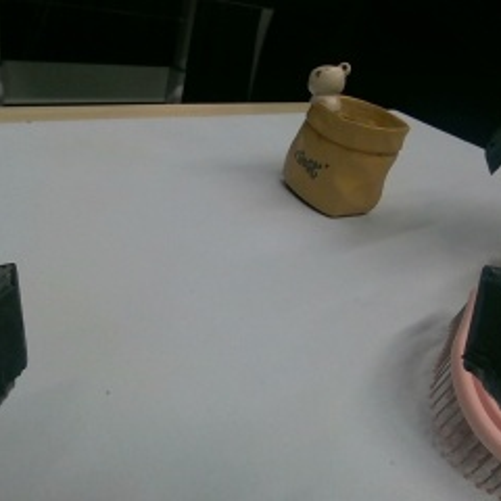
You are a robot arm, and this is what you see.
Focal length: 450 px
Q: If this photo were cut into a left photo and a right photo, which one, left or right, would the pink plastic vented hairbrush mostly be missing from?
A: Left.
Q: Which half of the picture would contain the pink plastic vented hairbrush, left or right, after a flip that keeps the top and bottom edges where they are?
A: Left.
